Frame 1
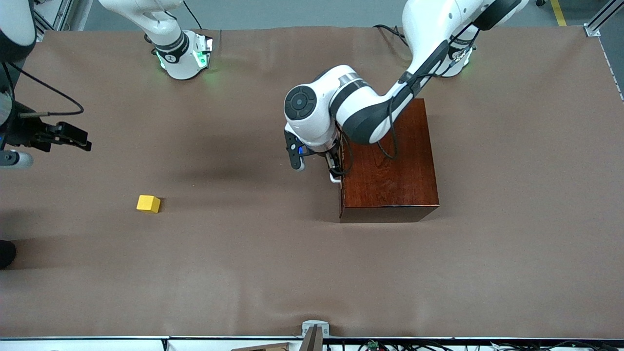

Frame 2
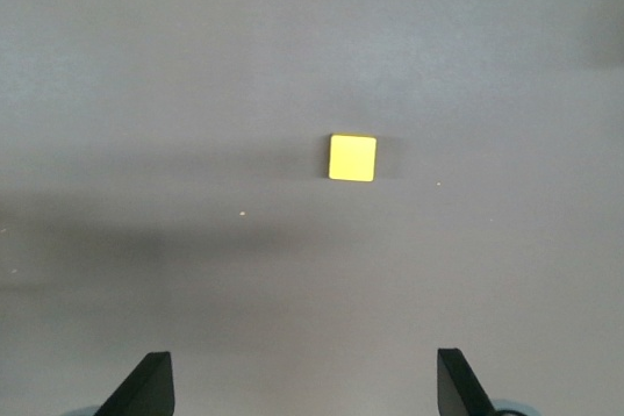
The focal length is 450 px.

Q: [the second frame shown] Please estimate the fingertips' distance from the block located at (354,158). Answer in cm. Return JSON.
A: {"estimate_cm": 36.8}
